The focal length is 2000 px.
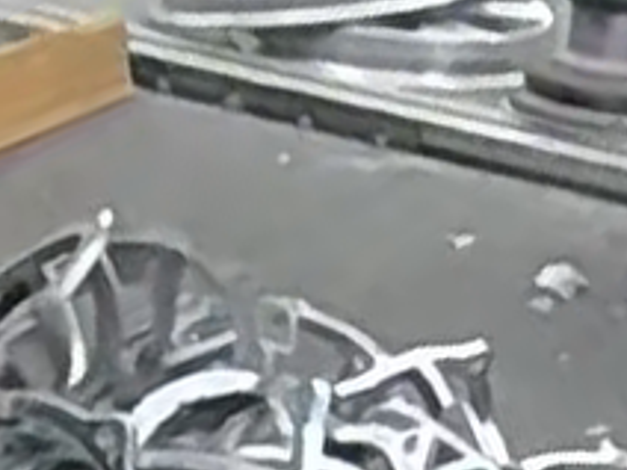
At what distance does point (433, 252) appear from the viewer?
973mm

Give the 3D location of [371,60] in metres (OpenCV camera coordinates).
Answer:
(0.034, -0.103, 1.184)

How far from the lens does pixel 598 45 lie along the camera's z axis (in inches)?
43.02

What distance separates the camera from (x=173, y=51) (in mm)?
1200

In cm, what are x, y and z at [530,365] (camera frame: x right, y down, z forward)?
(9.3, 5.6, 85.2)

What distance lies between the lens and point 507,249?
96.9 cm

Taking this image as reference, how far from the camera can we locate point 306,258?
3.167 ft

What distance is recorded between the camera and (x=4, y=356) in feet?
1.885

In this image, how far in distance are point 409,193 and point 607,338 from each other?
0.195 m

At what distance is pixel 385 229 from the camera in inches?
39.84

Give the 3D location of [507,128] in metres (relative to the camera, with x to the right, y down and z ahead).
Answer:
(0.108, -0.060, 1.116)

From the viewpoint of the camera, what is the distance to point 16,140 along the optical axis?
109.1 cm

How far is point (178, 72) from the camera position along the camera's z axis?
3.901ft
